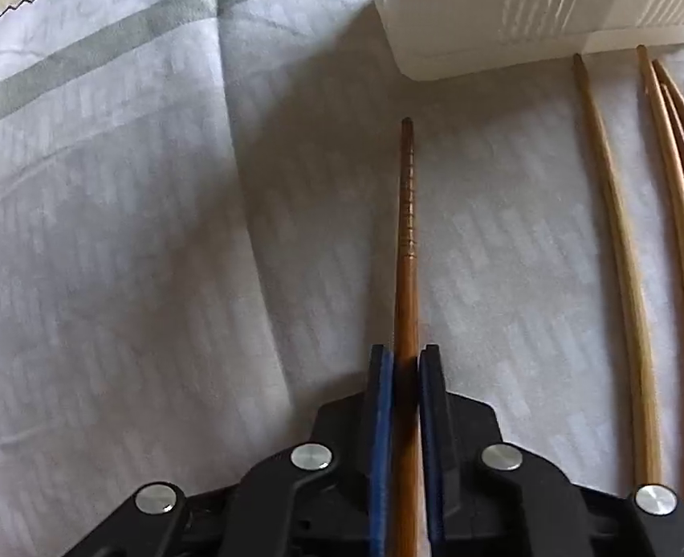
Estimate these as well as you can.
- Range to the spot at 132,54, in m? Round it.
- Approx. 0.17 meters.
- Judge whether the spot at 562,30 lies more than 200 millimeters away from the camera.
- No.
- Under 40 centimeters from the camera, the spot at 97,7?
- Yes.
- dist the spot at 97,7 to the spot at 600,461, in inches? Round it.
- Approx. 10 inches.
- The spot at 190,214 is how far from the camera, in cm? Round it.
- Approx. 15 centimeters.
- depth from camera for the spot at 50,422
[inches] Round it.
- Approx. 6 inches.
